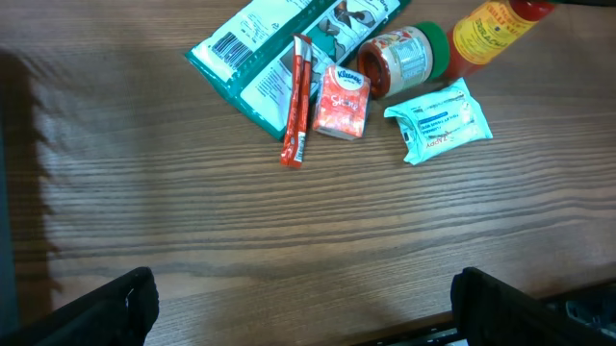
(1) Which way in the image would the green lid at (x=430, y=29) need to slide to cover the green packet at (x=243, y=58), left or right?
Solution: Left.
(2) If each half of the frame held a separate inventory, which half's inventory, left or right, would be missing the green lid at (x=430, y=29)?
Solution: Left.
